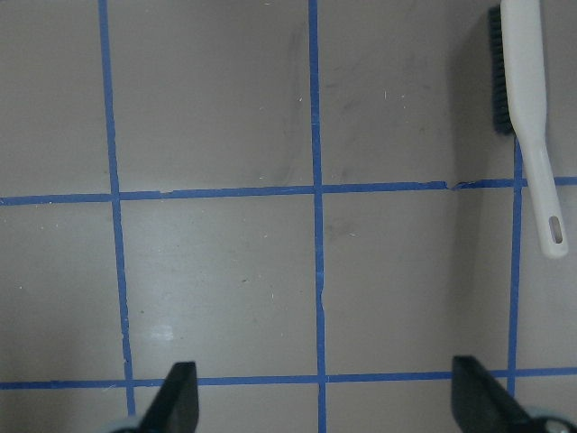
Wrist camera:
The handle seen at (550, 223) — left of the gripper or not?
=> nope
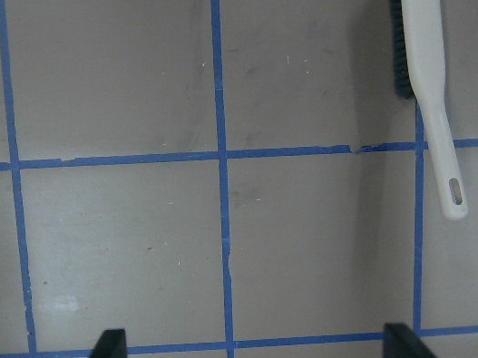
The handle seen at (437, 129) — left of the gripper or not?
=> nope
